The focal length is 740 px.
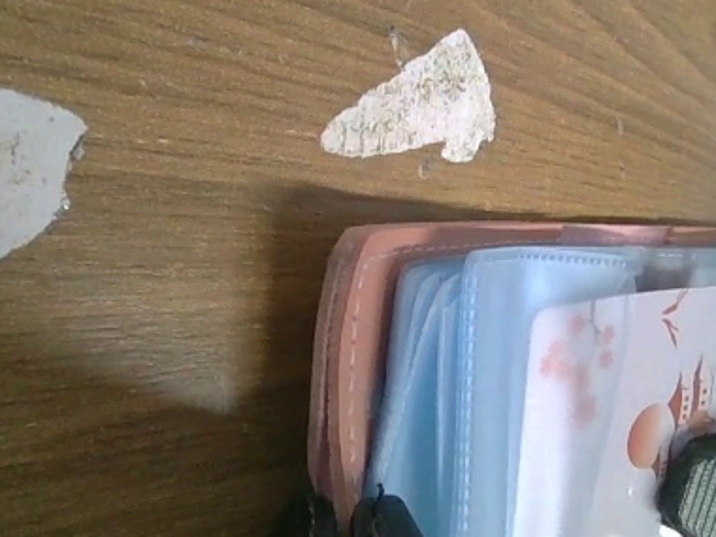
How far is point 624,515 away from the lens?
5.40 inches

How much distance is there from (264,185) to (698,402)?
0.104 m

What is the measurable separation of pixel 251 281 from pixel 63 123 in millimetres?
28

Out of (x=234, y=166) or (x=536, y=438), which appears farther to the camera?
(x=536, y=438)

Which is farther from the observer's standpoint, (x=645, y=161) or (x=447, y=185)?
(x=645, y=161)

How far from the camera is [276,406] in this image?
9.1cm

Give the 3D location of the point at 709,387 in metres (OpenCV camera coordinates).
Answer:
(0.069, 0.023, 0.146)

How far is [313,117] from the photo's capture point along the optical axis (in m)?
0.088

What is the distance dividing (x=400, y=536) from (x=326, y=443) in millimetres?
16

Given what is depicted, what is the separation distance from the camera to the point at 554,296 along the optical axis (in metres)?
0.113

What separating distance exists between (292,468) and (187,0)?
0.187ft

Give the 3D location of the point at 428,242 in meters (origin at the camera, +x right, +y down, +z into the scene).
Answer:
(0.010, -0.004, 0.103)

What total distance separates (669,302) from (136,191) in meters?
0.100

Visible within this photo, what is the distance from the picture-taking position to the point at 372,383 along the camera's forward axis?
96 millimetres

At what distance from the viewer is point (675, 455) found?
0.143 meters

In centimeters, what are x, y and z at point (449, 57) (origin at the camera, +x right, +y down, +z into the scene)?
(1.3, -2.9, 10.4)

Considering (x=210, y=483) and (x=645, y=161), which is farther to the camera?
(x=645, y=161)

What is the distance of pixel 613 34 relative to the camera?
0.133 metres

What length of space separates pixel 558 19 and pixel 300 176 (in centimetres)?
5.9

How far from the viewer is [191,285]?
3.15 inches

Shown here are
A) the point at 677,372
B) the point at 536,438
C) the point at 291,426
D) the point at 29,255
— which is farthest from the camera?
the point at 677,372

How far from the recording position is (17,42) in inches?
2.52

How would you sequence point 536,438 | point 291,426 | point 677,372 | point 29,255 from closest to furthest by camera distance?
1. point 29,255
2. point 291,426
3. point 536,438
4. point 677,372
